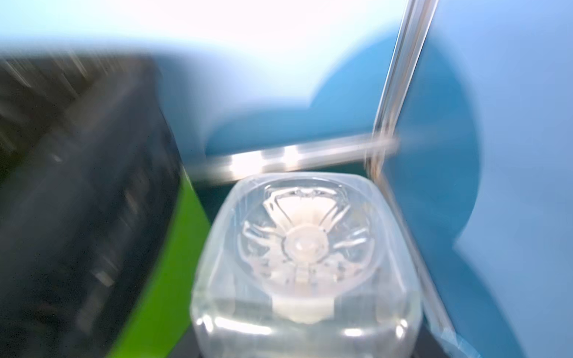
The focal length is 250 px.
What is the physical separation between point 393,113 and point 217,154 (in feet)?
1.324

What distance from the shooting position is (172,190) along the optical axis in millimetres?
340

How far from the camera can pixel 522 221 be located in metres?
0.304

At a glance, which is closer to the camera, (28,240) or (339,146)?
(28,240)

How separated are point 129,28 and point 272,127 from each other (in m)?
0.291

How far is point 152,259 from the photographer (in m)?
0.307

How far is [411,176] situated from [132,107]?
1.661 ft

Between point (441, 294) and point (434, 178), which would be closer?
point (434, 178)

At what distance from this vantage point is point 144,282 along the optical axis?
0.300 metres

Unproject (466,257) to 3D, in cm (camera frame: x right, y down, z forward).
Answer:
(29.8, 11.9, 41.8)

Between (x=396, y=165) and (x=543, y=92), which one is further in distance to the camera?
(x=396, y=165)

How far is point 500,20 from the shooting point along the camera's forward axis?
0.859ft

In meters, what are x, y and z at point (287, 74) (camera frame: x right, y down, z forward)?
(0.002, -0.181, 0.443)

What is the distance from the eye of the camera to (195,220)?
437 millimetres

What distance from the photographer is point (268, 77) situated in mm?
441

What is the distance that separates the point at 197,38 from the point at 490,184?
1.545ft

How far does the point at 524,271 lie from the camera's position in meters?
0.322
